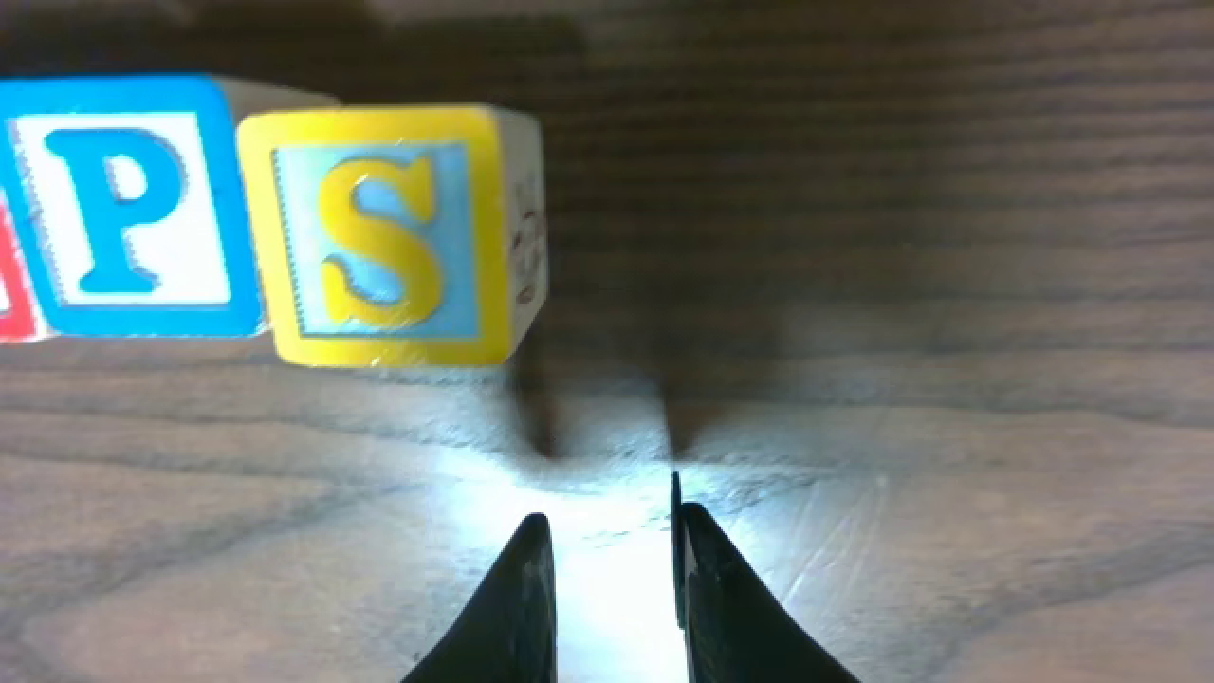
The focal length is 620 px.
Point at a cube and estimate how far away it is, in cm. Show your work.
Pixel: (399, 188)
Edges: (389, 106), (399, 364)
Apparent size = sqrt((399 - 389)^2 + (364 - 106)^2) = 258 px
Physical size: about 3.0 cm
Distance from the camera = focal length * physical size / apparent size = 620 * 3.0 / 258 = 7.2 cm
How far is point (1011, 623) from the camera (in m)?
0.12
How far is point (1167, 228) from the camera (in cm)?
9.3
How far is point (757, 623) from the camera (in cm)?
6.3
